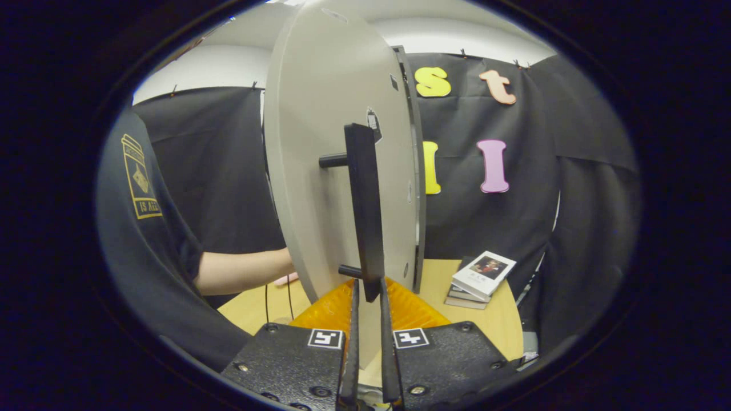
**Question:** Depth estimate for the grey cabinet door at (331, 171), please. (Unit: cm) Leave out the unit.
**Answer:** 13.4

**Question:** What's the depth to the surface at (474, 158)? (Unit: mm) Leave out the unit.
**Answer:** 786

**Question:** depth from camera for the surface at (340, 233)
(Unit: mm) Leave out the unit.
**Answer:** 146

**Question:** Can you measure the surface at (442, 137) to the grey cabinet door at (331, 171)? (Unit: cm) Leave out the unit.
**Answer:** 90.5

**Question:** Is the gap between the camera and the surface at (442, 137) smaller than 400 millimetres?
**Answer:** nope

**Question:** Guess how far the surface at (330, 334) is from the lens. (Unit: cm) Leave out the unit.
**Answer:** 6.4

